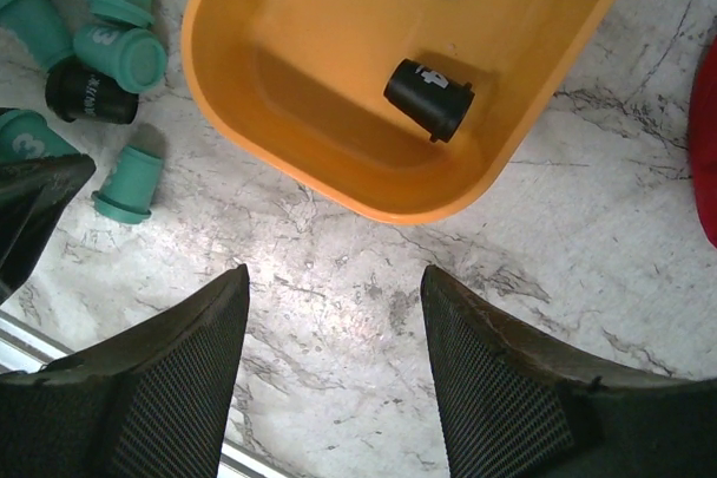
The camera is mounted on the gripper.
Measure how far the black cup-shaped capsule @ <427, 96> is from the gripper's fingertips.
13.7 centimetres
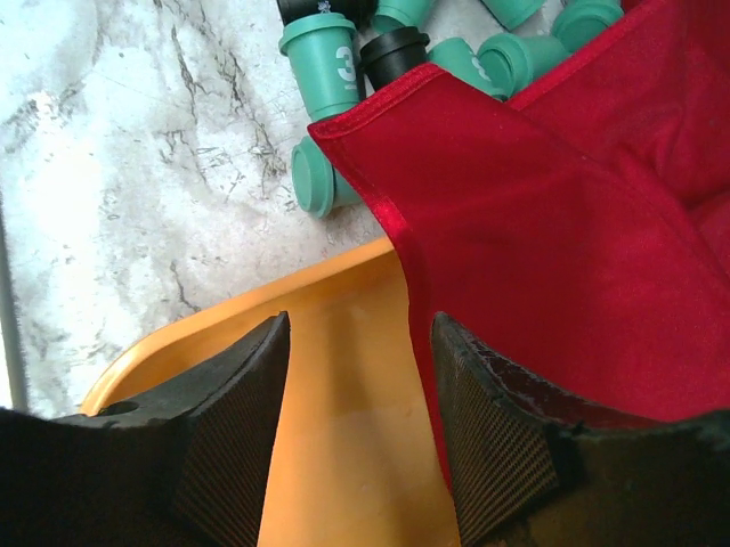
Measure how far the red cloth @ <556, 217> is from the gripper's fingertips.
9.8 centimetres
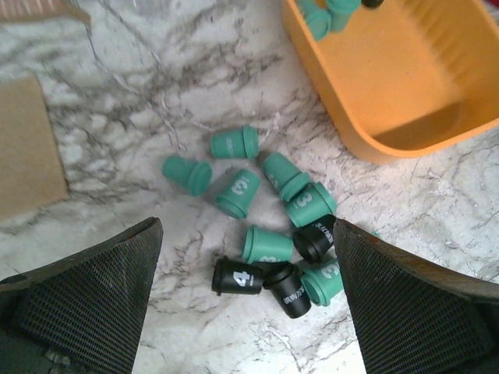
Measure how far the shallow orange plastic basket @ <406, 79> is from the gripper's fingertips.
29.0 centimetres
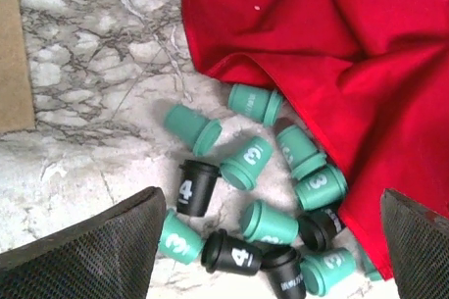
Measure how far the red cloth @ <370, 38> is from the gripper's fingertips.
27.1 centimetres
